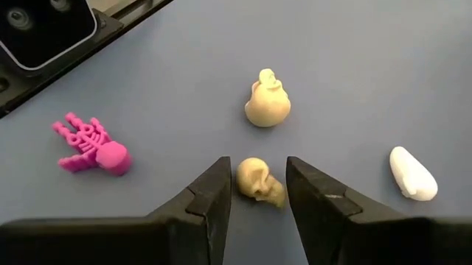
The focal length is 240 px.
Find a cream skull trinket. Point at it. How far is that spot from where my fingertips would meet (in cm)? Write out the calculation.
Where the fingertips would meet: at (257, 174), depth: about 10.9 cm
Cream skull trinket: at (259, 182), depth: about 10.2 cm
Ahead = object depth - fingertip depth = 10.2 - 10.9 = -0.7 cm
Right of the fingertips: about 0.0 cm
Down from the fingertips: about 0.3 cm
Straight-line distance = sqrt(ahead^2 + right^2 + down^2) = sqrt((-0.7)^2 + 0.0^2 + 0.3^2) = 0.8 cm
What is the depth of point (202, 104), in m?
0.13
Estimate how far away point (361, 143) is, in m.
0.13
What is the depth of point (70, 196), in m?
0.10
